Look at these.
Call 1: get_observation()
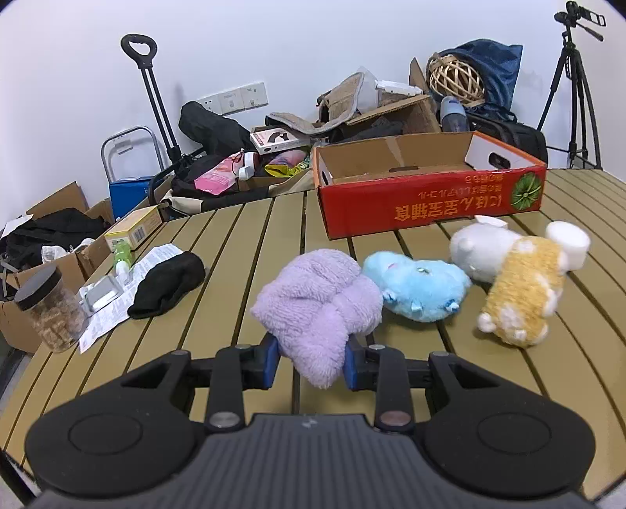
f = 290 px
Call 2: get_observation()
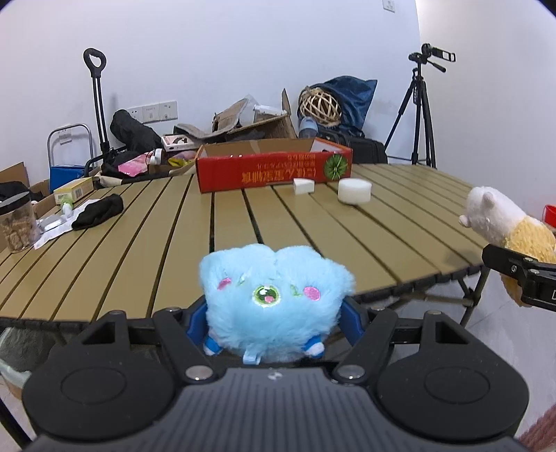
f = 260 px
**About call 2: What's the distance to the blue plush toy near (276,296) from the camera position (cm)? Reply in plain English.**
Estimated at 11.7 cm.

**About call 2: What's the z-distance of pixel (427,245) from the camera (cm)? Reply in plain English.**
Maybe 30.0 cm.

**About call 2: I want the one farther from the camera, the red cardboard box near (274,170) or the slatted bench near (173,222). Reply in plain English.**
My answer is the red cardboard box.

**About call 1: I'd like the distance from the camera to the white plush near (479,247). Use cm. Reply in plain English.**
Looks like 22.5 cm.

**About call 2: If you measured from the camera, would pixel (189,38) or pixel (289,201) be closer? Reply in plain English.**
The closer one is pixel (289,201).

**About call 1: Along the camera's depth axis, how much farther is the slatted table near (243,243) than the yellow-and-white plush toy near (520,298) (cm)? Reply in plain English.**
by 24.6 cm

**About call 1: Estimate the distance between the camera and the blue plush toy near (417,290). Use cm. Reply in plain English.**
20.6 cm, roughly.

